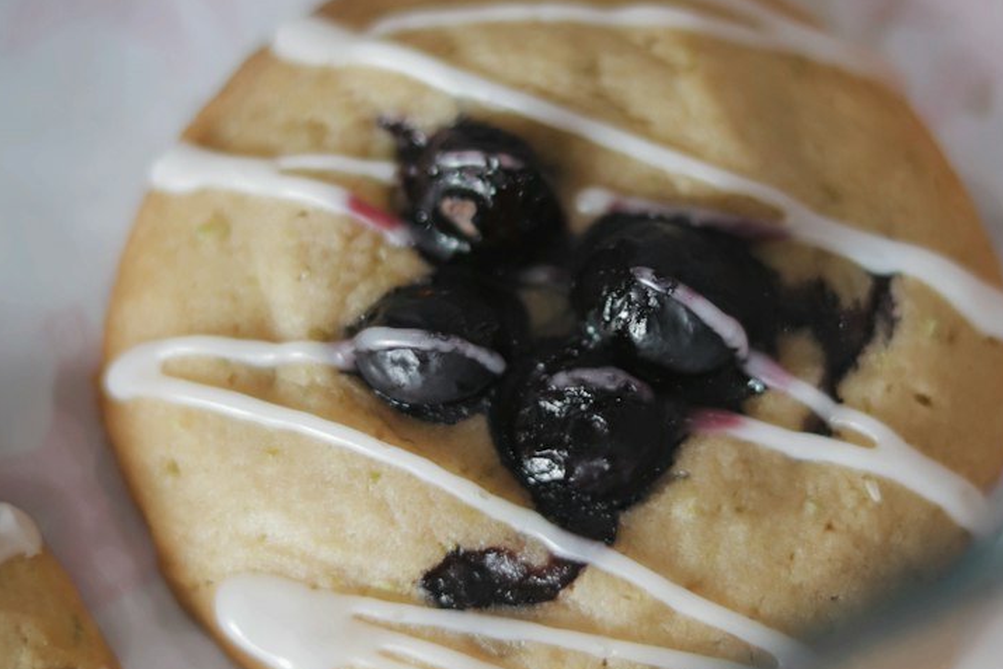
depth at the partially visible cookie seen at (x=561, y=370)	21.4 cm
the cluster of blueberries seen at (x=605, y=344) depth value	21.6 cm
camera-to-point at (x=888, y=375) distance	23.0 cm
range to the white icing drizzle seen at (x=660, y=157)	22.9 cm
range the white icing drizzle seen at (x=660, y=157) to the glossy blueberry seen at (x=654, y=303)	1.9 cm
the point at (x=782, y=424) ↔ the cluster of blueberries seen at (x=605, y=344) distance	1.9 cm
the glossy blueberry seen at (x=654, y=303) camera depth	21.4 cm
